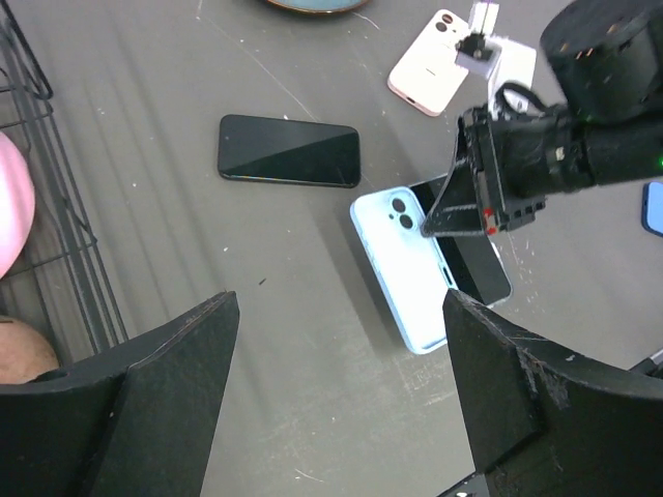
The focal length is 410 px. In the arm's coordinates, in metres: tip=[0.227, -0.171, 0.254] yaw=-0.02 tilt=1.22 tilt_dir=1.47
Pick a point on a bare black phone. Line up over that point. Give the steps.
Bare black phone: pixel (287, 151)
Where the gripper would land: (286, 354)
Gap right in the image ≈ -0.008 m
Gap up in the image ≈ 0.204 m
Image right, in the arm's axes = (cos(yaw), sin(yaw)) = (cos(-0.02), sin(-0.02)) = (1.000, -0.020)
Image up, in the arm's axes = (-sin(yaw), cos(yaw)) = (0.020, 1.000)
Move = gap right · image right + gap up · image up = -0.008 · (1.000, -0.020) + 0.204 · (0.020, 1.000) = (-0.004, 0.204) m
New position = tip + move = (0.227, -0.171) + (-0.004, 0.204) = (0.223, 0.033) m
Distance to move = √((-0.004)² + 0.204²) = 0.204 m
Lined up before the move (within 0.02 m)? 0.204 ≥ 0.02, so no
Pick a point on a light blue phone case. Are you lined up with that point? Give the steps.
Light blue phone case: pixel (410, 274)
Where the gripper would land: (286, 354)
Gap right in the image ≈ 0.111 m
Gap up in the image ≈ 0.072 m
Image right, in the arm's axes = (cos(yaw), sin(yaw)) = (cos(-0.02), sin(-0.02)) = (1.000, -0.020)
Image up, in the arm's axes = (-sin(yaw), cos(yaw)) = (0.020, 1.000)
Move = gap right · image right + gap up · image up = 0.111 · (1.000, -0.020) + 0.072 · (0.020, 1.000) = (0.112, 0.070) m
New position = tip + move = (0.227, -0.171) + (0.112, 0.070) = (0.339, -0.101) m
Distance to move = √(0.112² + 0.070²) = 0.132 m
Lined up (within 0.02 m)? 0.132 ≥ 0.02, so no
